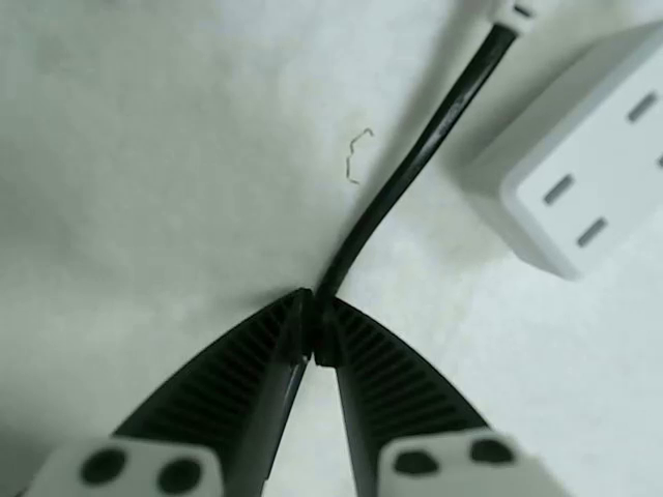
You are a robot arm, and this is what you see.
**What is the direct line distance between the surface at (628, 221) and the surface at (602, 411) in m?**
0.079 m

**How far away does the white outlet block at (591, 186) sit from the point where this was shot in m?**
0.087 m

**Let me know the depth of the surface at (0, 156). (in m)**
0.105 m

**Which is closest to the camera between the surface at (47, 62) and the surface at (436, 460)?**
the surface at (436, 460)

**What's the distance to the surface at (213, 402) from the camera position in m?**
0.086 m

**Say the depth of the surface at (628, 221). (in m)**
0.090 m

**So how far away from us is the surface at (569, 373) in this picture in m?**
0.136 m

